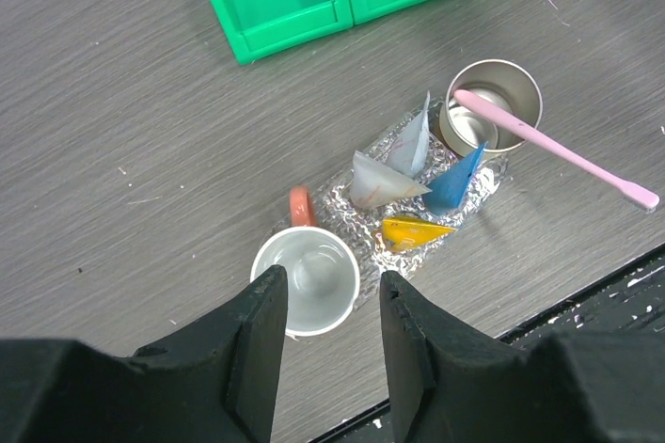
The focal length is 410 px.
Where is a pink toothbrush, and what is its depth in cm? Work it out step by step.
Position in the image: (551, 144)
Opposite edges: (454, 92), (657, 205)
Size in the image = √((657 - 454)² + (205 - 92)²) = 232 px
True size ≈ 17.8 cm
Depth = focal length × true size / size in the image = 410 × 17.8 / 232 = 31.5 cm
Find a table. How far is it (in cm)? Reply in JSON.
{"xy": [82, 140], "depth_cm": 42.7}
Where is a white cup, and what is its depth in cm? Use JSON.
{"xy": [311, 255], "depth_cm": 39.0}
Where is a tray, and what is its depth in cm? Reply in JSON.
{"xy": [493, 177], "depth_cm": 40.1}
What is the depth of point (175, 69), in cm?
42.9
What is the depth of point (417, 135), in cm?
27.2
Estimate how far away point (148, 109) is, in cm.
42.7
